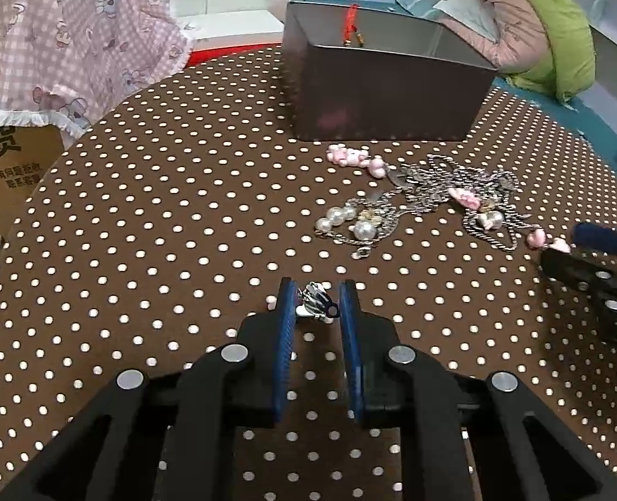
Seen from the camera, the surface at (42, 62) lies at a depth of 40.4 cm.
The surface at (173, 300) lies at roughly 14.2 cm from the camera.
The surface at (559, 295) lies at roughly 16.9 cm from the camera.
Of the surface at (51, 379) and the surface at (29, 184), the one farther from the camera is the surface at (29, 184).
The distance from the camera to the surface at (171, 83) comes out to 23.5 cm.
The picture puts the surface at (429, 345) at a depth of 14.6 cm.
